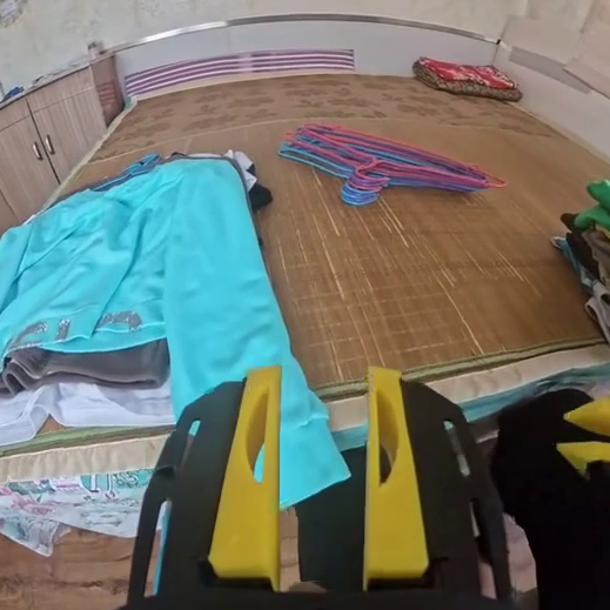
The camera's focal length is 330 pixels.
the point at [522, 487] camera range: 31.2 centimetres
lens-to-point at [57, 281] distance: 46.3 centimetres
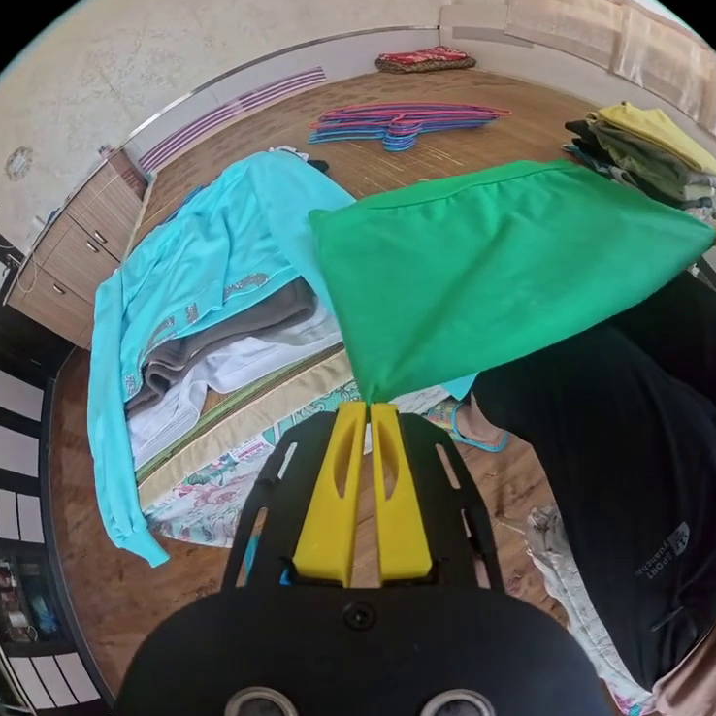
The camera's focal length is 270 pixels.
the point at [191, 336] camera range: 33.6 centimetres
lens-to-point at [406, 533] distance: 6.2 centimetres
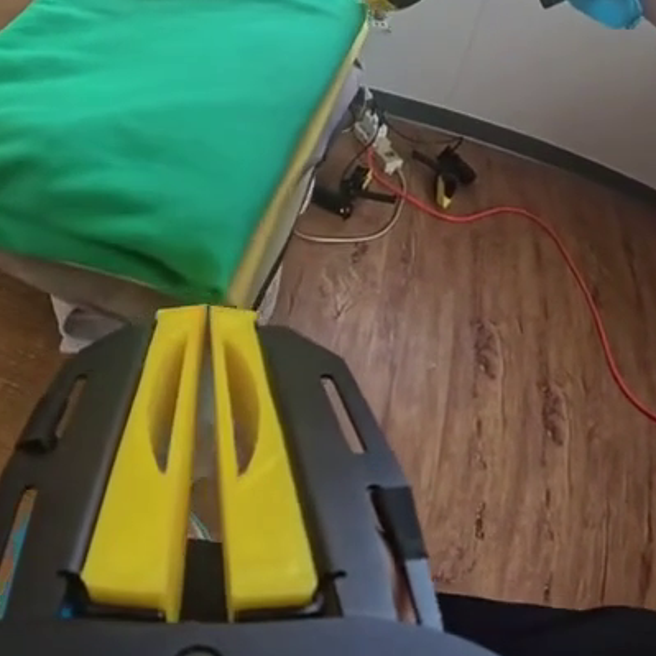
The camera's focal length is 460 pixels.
the point at [212, 110] camera range: 21.6 centimetres
lens-to-point at [175, 642] distance: 4.8 centimetres
